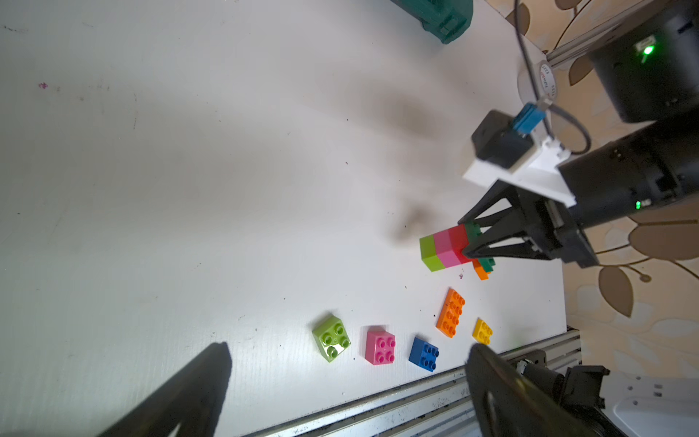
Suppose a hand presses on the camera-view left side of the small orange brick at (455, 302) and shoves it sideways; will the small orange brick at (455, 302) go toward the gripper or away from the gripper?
away from the gripper
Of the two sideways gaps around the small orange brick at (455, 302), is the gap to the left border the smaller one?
no
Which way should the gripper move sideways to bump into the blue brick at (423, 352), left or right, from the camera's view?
right
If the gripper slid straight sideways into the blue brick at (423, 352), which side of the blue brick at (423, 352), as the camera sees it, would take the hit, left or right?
left
